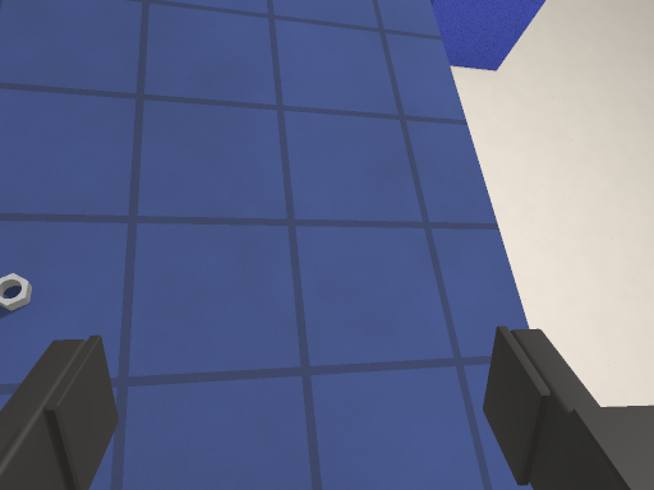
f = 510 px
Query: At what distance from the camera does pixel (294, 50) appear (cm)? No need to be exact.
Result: 25 cm, roughly.
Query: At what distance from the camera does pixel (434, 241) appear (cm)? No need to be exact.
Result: 22 cm, roughly.
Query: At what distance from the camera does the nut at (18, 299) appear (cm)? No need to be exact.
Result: 16 cm, roughly.
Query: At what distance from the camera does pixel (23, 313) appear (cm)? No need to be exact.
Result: 16 cm, roughly.
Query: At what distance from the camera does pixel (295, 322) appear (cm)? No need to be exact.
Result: 18 cm, roughly.
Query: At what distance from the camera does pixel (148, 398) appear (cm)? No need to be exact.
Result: 16 cm, roughly.
